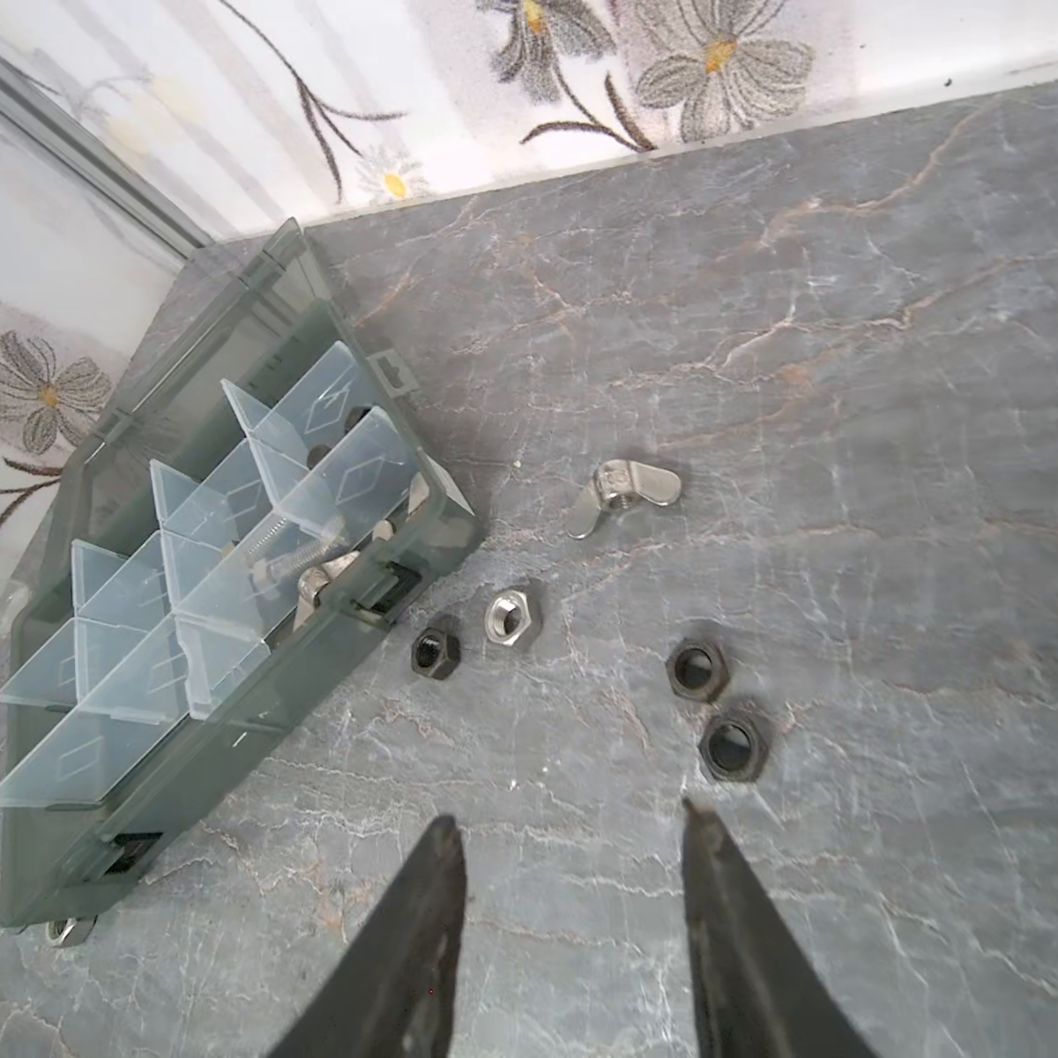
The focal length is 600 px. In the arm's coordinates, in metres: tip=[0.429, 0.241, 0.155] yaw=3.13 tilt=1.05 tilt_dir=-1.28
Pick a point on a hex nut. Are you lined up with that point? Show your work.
Hex nut: pixel (733, 736)
Spot straight below the gripper: (755, 853)
Offset right in the picture ~ -0.001 m
Offset up in the picture ~ 0.035 m
Picture right, in the arm's axes = (cos(yaw), sin(yaw)) = (cos(3.13), sin(3.13)) = (-1.000, 0.012)
Picture up, in the arm's axes = (-sin(yaw), cos(yaw)) = (-0.012, -1.000)
Move = offset right * picture right + offset up * picture up = -0.001 * (-1.000, 0.012) + 0.035 * (-0.012, -1.000) = (0.001, -0.035) m
Target = tip + move = (0.429, 0.241) + (0.001, -0.035) = (0.430, 0.206) m
Distance to move = sqrt(0.001**2 + (-0.035)**2) = 0.035 m
Lined up (within 0.02 m)? 0.035 >= 0.02, so no
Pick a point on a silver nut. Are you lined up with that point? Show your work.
Silver nut: pixel (509, 619)
Spot straight below the gripper: (755, 853)
Offset right in the picture ~ -0.099 m
Offset up in the picture ~ 0.093 m
Picture right, in the arm's axes = (cos(yaw), sin(yaw)) = (cos(3.13), sin(3.13)) = (-1.000, 0.012)
Picture up, in the arm's axes = (-sin(yaw), cos(yaw)) = (-0.012, -1.000)
Move = offset right * picture right + offset up * picture up = -0.099 * (-1.000, 0.012) + 0.093 * (-0.012, -1.000) = (0.098, -0.094) m
Target = tip + move = (0.429, 0.241) + (0.098, -0.094) = (0.527, 0.147) m
Distance to move = sqrt(0.098**2 + (-0.094)**2) = 0.136 m
Lined up (within 0.02 m)? 0.136 >= 0.02, so no
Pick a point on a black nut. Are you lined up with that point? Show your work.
Black nut: pixel (697, 670)
Spot straight below the gripper: (755, 853)
Offset right in the picture ~ -0.012 m
Offset up in the picture ~ 0.059 m
Picture right, in the arm's axes = (cos(yaw), sin(yaw)) = (cos(3.13), sin(3.13)) = (-1.000, 0.012)
Picture up, in the arm's axes = (-sin(yaw), cos(yaw)) = (-0.012, -1.000)
Move = offset right * picture right + offset up * picture up = -0.012 * (-1.000, 0.012) + 0.059 * (-0.012, -1.000) = (0.011, -0.059) m
Target = tip + move = (0.429, 0.241) + (0.011, -0.059) = (0.440, 0.182) m
Distance to move = sqrt(0.011**2 + (-0.059)**2) = 0.060 m
Lined up (within 0.02 m)? 0.060 >= 0.02, so no
